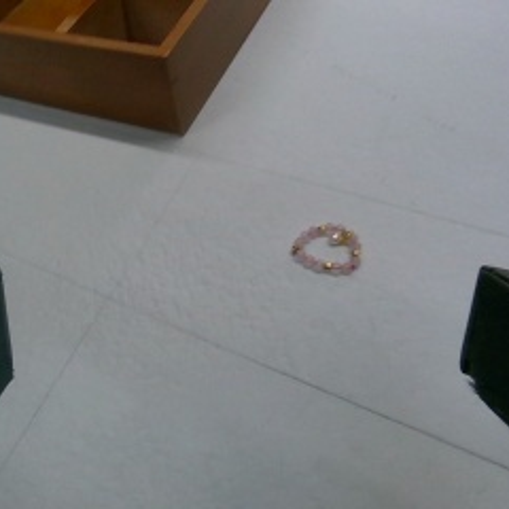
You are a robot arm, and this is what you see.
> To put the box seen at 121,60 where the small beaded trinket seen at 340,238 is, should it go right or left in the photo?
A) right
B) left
A)
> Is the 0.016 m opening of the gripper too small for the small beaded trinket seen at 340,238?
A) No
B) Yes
B)
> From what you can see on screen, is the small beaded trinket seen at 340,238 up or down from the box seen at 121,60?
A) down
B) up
A)
